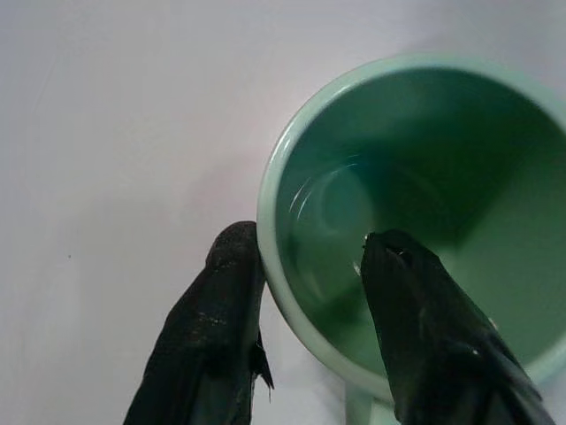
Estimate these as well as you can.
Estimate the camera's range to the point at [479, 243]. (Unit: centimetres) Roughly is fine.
13 centimetres
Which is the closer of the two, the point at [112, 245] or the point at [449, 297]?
the point at [449, 297]
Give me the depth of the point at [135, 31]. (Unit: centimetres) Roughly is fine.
25 centimetres
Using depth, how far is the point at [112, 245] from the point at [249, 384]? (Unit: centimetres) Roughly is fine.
18 centimetres
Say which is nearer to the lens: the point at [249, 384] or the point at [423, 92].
the point at [249, 384]
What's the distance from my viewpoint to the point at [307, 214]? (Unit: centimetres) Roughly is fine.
15 centimetres
